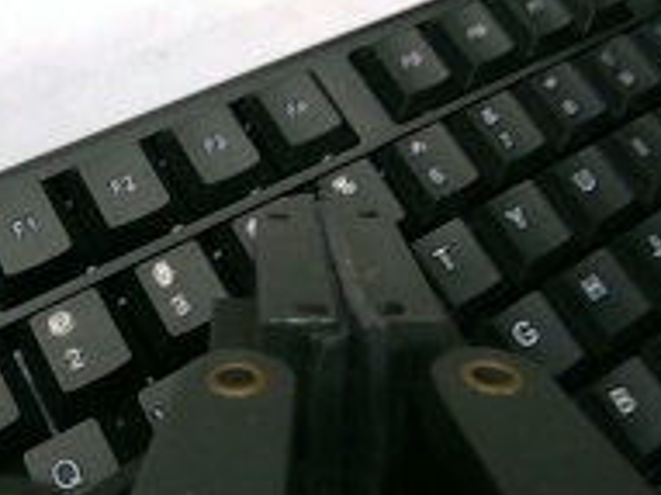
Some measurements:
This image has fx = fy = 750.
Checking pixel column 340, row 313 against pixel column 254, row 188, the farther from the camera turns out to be pixel column 254, row 188.
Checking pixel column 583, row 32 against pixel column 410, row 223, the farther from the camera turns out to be pixel column 583, row 32.
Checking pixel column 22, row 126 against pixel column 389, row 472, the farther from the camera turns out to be pixel column 22, row 126.
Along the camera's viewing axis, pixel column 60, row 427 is 5 inches out.
